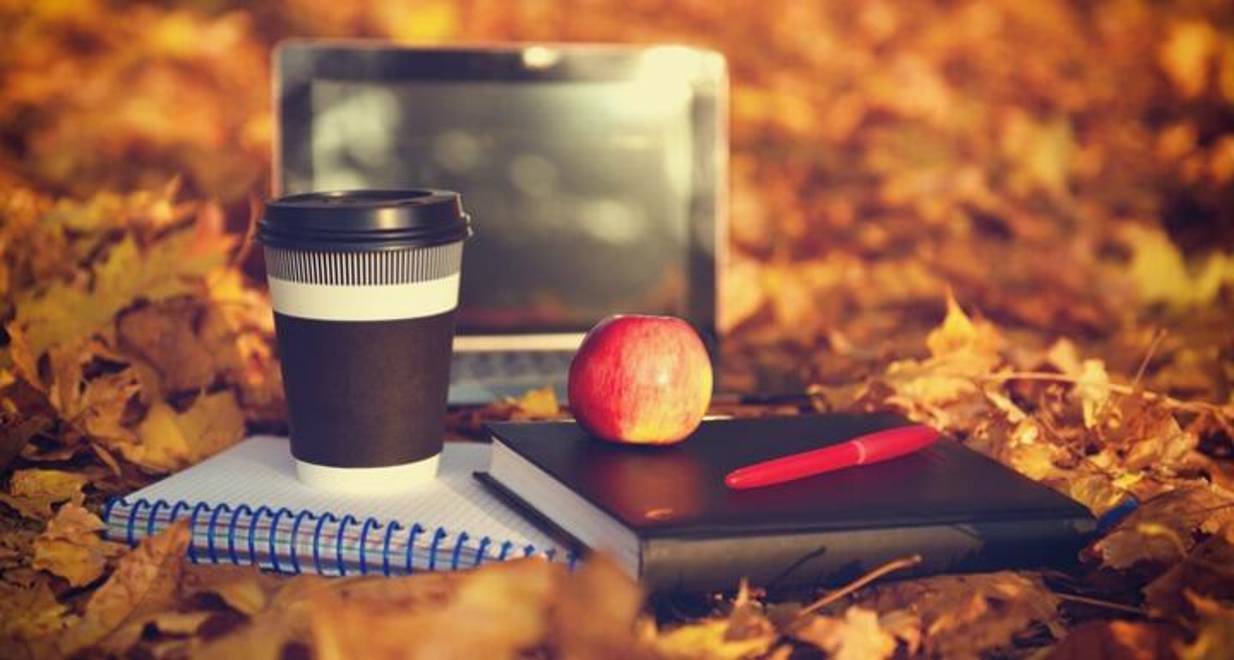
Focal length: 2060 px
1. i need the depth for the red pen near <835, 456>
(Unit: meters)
0.847 meters
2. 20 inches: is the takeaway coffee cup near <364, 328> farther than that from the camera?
Yes
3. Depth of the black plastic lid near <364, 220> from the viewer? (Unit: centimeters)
83.4 centimeters
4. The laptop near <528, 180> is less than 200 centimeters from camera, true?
Yes
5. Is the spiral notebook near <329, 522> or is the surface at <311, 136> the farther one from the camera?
The surface at <311, 136>
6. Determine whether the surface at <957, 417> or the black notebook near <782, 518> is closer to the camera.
The black notebook near <782, 518>
